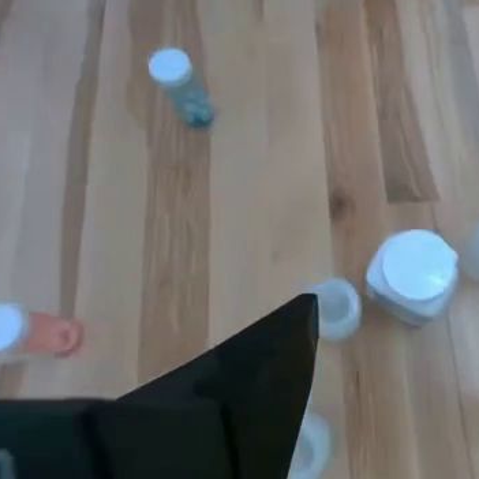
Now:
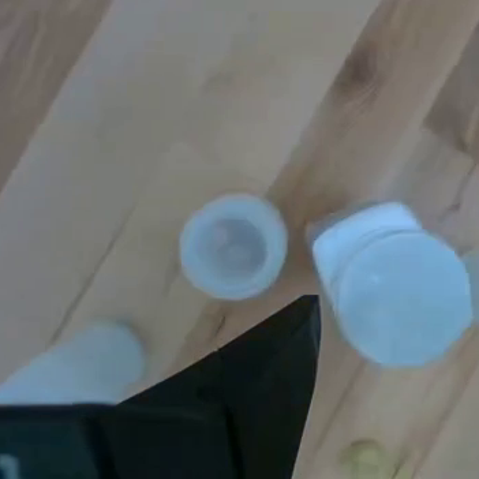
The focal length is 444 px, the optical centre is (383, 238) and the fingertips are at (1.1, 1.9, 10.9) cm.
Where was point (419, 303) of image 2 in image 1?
[429, 263]
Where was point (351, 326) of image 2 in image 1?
[410, 302]
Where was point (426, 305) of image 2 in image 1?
[433, 262]
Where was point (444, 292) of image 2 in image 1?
[437, 251]
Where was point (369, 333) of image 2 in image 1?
[418, 298]
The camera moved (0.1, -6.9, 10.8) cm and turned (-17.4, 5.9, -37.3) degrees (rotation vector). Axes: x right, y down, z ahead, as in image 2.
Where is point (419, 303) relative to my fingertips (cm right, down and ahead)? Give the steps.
Match in image 1: (429, 263)
Lens distortion: small
With the camera's turn undone = (429, 263) rotated by (17.4, -5.9, 37.3) degrees = (405, 144)
Shift in y = 144 − 303 = -159 px
Pixels from centre = 144 − 238 = -94 px
Depth = (focal length × move down − pixels from centre × move ahead) / shift = (444 × (-6.9) − (-94) × 10.8) / (-159) = (-3063.6 − (-1015.2)) / (-159) = -2048.4 / (-159) = 12.9 cm
Right of the camera = (x − centre x) × depth / focal length = (419 − 383) × 12.9 / 444 = 1.0 cm
Down from the camera = (y − centre y) × depth / focal length = (303 − 238) × 12.9 / 444 = 1.9 cm
Offset = (right, down, depth) − fingertips = (1.0, 1.9, 12.9) − (1.1, 1.9, 10.9) = (-0.1, 0.0, 2.0) cm
Is that point where the fingertips would close? no
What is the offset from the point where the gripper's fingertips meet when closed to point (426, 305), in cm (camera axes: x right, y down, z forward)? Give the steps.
Match in image 1: (433, 262)
Lens distortion: small
With the camera's turn undone = (433, 262) rotated by (17.4, -5.9, 37.3) degrees = (409, 146)
Shift in y = 146 − 305 = -159 px
Pixels from centre = 146 − 238 = -92 px
Depth = (focal length × move down − pixels from centre × move ahead) / shift = (444 × (-6.9) − (-92) × 10.8) / (-159) = (-3063.6 − (-993.6)) / (-159) = -2070 / (-159) = 13.0 cm
Right of the camera = (x − centre x) × depth / focal length = (426 − 383) × 13.0 / 444 = 1.3 cm
Down from the camera = (y − centre y) × depth / focal length = (305 − 238) × 13.0 / 444 = 2.0 cm
Offset = (right, down, depth) − fingertips = (1.3, 2.0, 13.0) − (1.1, 1.9, 10.9) = (0.2, 0.1, 2.1) cm
Is that point where the fingertips would close? no
